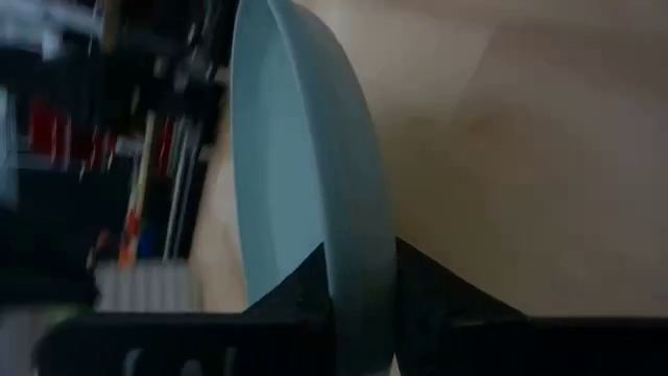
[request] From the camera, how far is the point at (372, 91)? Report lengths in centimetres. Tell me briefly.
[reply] From the viewpoint of this photo, the point at (372, 91) is 18.8 centimetres away.
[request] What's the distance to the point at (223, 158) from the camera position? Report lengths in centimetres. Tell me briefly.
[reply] The camera sees the point at (223, 158) at a depth of 40.8 centimetres.
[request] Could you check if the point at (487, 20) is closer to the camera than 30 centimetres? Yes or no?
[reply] Yes.
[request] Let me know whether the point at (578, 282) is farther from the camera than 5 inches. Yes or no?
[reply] No.
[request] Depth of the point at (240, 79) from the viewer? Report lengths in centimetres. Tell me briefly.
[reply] The distance from the camera to the point at (240, 79) is 19.7 centimetres.
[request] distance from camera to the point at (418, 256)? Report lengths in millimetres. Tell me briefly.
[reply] In camera coordinates, the point at (418, 256) has a depth of 86 millimetres.
